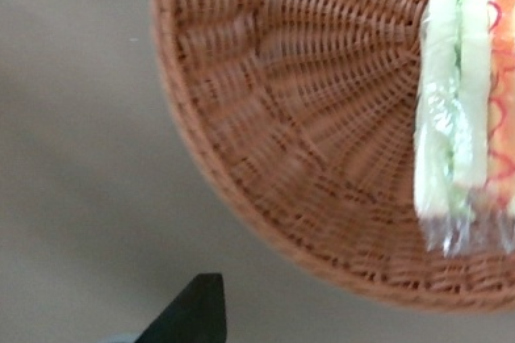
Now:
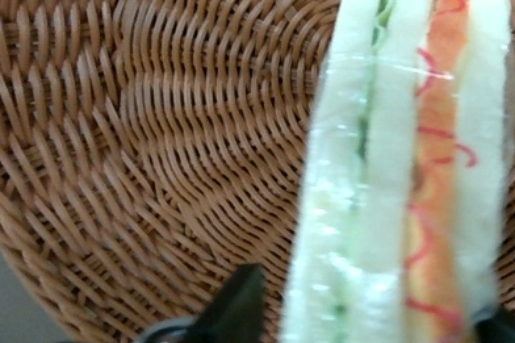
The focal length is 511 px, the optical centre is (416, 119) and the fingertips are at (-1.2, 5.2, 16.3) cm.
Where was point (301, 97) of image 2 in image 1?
[392, 44]
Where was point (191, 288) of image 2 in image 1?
[311, 187]
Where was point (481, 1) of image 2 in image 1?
out of view
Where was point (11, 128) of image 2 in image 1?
[198, 67]
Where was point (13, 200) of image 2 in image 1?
[201, 116]
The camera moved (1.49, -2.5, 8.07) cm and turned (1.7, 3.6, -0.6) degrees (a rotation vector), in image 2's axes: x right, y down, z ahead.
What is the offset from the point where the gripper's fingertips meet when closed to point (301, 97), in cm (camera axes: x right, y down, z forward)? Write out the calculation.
Same point in image 1: (392, 44)
Lens distortion: small
Without the rotation = (392, 44) rotated by (-1.7, -3.6, 0.6) degrees = (361, 59)
Disparity in x = 361 - 301 = 60 px
Pixels from centre = 361 - 416 = -55 px
Depth = (focal length * move right - pixels from centre * move ahead) / disparity = (511 * 1.49 - (-55) * 8.07) / 60 = (761.39 - (-443.85)) / 60 = 1205.24 / 60 = 20.1 cm
Right of the camera = (x - centre x) * depth / focal length = (301 - 416) * 20.1 / 511 = -4.5 cm
Down from the camera = (y - centre y) * depth / focal length = (97 - 119) * 20.1 / 511 = -0.9 cm
From the fingertips = (right, down, depth) - fingertips = (-4.5, -0.9, 20.1) - (-1.2, 5.2, 16.3) = (-3.3, -6.1, 3.8) cm
Would the fingertips close on that exact spot? no
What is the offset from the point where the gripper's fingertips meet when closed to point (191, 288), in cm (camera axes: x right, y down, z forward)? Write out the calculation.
Same point in image 1: (311, 187)
Lens distortion: small
Without the rotation = (311, 187) rotated by (-1.7, -3.6, 0.6) degrees = (276, 202)
Disparity in y = 202 - 288 = -86 px
Pixels from centre = 202 - 119 = 83 px
Depth = (focal length * move down - pixels from centre * move ahead) / disparity = (511 * (-2.5) - 83 * 8.07) / (-86) = (-1277.5 - 669.81) / (-86) = -1947.31 / (-86) = 22.6 cm
Right of the camera = (x - centre x) * depth / focal length = (191 - 416) * 22.6 / 511 = -10.0 cm
Down from the camera = (y - centre y) * depth / focal length = (288 - 119) * 22.6 / 511 = 7.5 cm
From the fingertips = (right, down, depth) - fingertips = (-10.0, 7.5, 22.6) - (-1.2, 5.2, 16.3) = (-8.8, 2.3, 6.3) cm
Would the fingertips close on that exact spot? no
